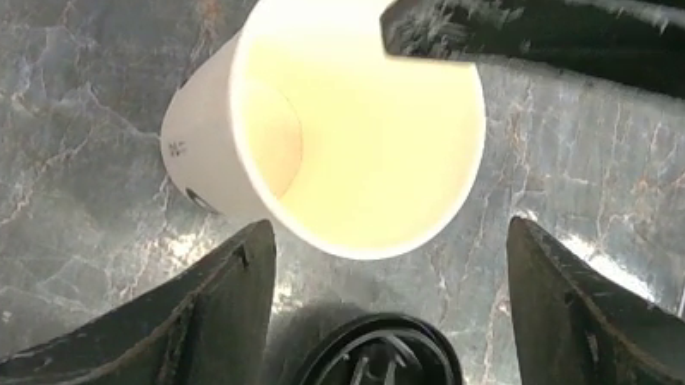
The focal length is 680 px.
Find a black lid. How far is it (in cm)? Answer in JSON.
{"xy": [388, 366], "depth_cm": 30.7}
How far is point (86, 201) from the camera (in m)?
0.253
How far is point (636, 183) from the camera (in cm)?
45.1
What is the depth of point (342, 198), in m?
0.252
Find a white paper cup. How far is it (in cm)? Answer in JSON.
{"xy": [311, 131], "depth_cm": 29.2}
